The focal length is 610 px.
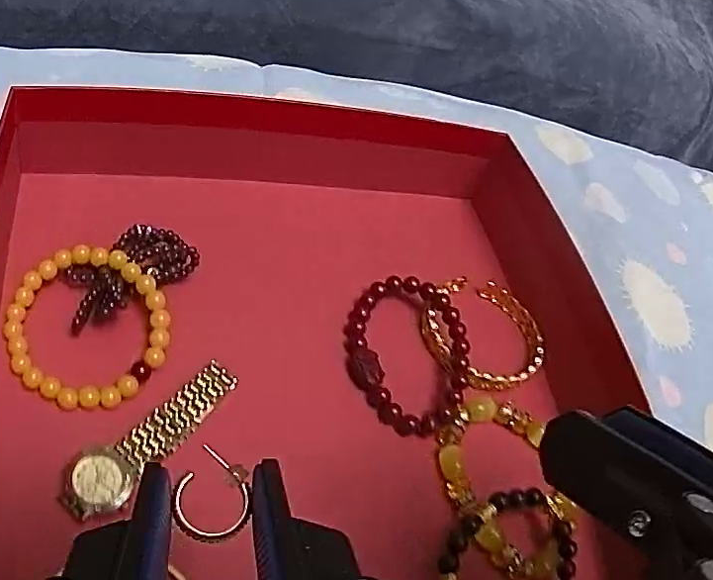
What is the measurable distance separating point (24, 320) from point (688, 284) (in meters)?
0.399

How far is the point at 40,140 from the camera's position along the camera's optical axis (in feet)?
0.766

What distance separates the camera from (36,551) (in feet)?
0.510

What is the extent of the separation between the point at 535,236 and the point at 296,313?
124mm

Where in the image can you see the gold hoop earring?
(212,508)

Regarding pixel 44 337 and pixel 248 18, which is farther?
pixel 248 18

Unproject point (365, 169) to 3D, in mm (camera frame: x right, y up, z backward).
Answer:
(6, 59, -300)

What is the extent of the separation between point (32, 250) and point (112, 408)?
0.079m

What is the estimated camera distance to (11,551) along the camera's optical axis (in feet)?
0.498

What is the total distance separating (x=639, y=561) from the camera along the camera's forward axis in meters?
0.207

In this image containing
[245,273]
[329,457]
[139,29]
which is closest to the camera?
[329,457]

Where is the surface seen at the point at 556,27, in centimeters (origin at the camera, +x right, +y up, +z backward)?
(32.2, 39.2, -83.7)

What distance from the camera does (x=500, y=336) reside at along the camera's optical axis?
0.280m

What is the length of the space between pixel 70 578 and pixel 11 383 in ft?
0.440

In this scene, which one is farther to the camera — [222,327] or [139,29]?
[139,29]

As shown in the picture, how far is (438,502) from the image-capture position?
0.713 feet

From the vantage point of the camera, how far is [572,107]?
35.80 inches

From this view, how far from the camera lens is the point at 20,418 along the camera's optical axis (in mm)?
180
